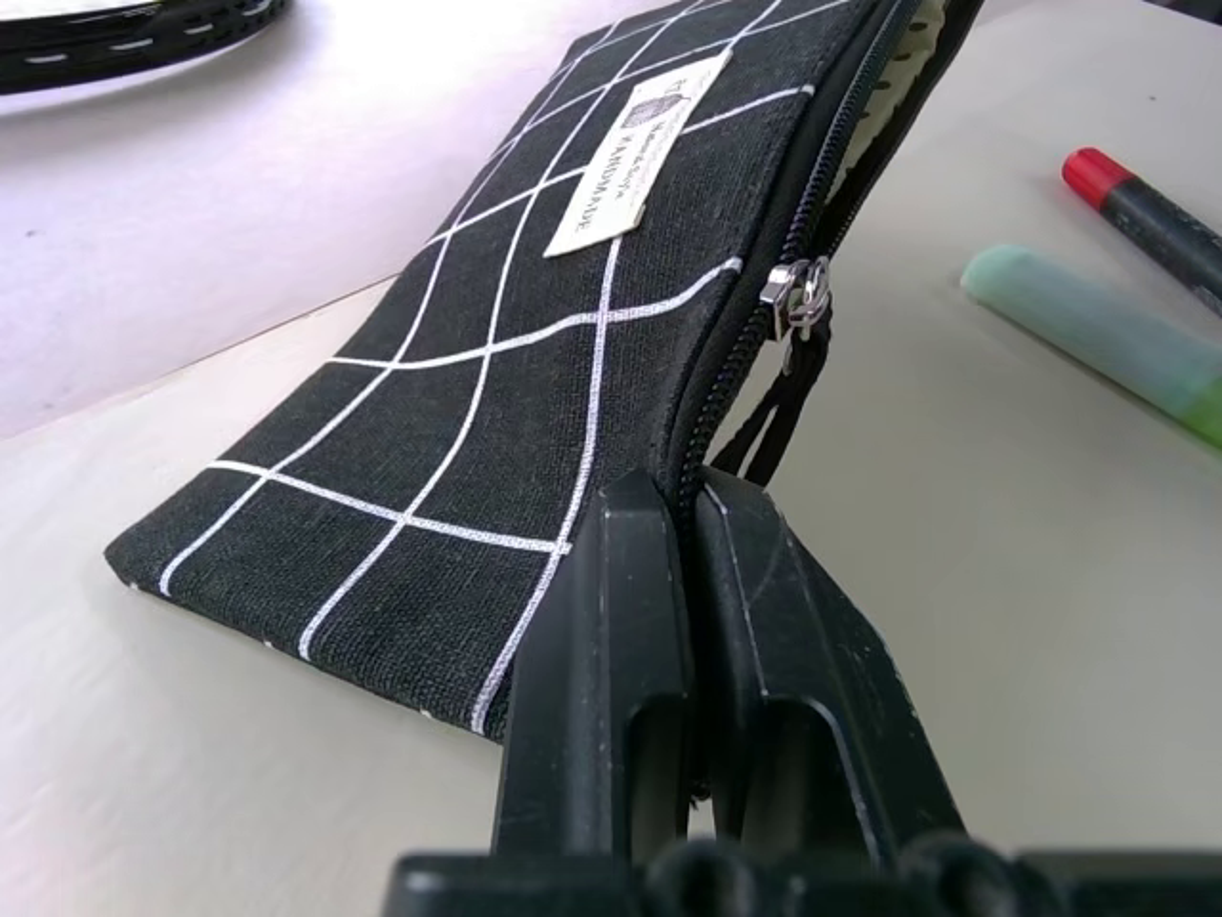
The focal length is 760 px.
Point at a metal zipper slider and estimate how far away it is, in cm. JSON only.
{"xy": [795, 295], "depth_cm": 10.3}
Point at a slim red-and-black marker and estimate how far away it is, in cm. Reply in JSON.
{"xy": [1159, 228], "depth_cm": 26.6}
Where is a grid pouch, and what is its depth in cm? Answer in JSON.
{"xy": [379, 533], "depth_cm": 13.6}
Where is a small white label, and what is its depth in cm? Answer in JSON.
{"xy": [604, 211], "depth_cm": 14.8}
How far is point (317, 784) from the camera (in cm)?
11.4
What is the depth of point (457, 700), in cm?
10.9
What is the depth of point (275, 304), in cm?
18.7
